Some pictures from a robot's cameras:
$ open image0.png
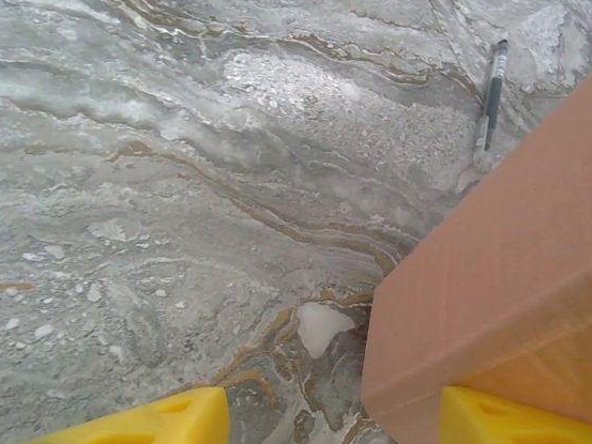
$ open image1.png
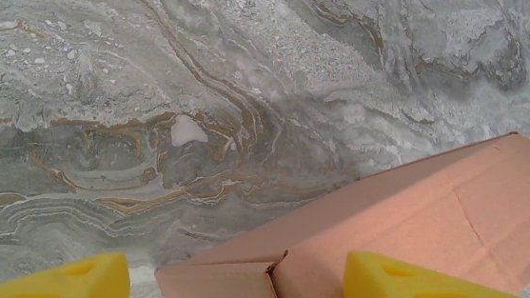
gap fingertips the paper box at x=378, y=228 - 4.7 centimetres
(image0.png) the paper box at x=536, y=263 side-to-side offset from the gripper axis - Right by 3.5 centimetres
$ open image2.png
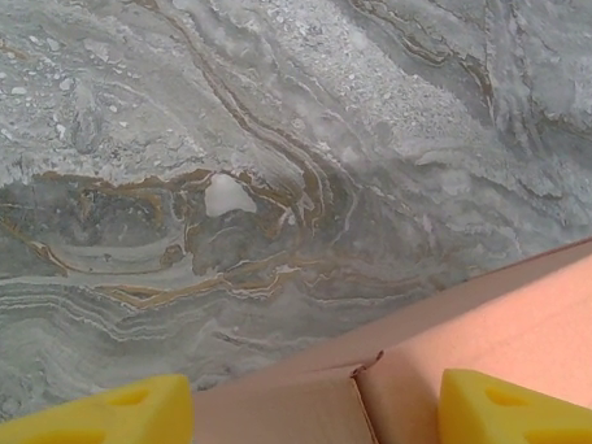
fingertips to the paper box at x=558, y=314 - 6.5 centimetres
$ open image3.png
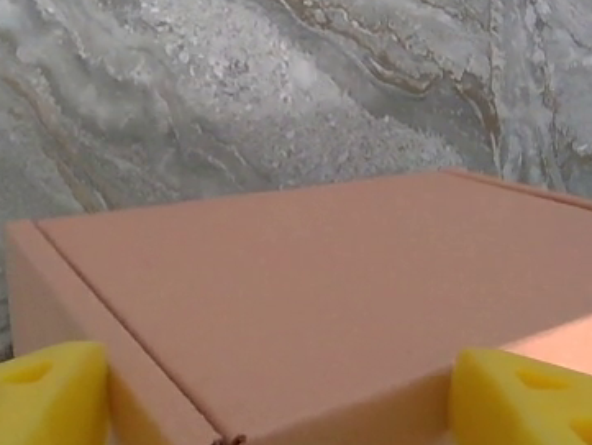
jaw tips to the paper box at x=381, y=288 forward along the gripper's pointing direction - 2.9 centimetres
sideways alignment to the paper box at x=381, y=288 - Right by 1.9 centimetres
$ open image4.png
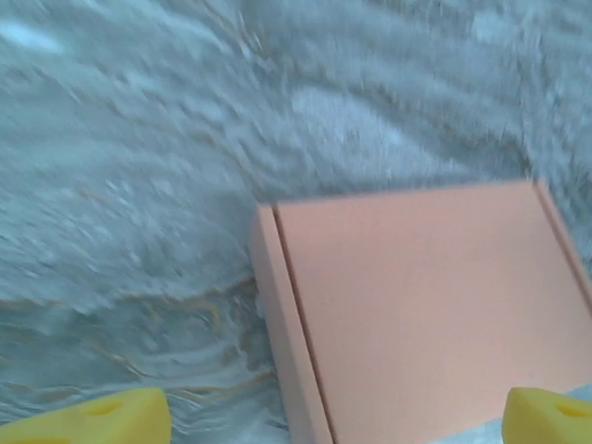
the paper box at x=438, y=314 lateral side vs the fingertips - Right
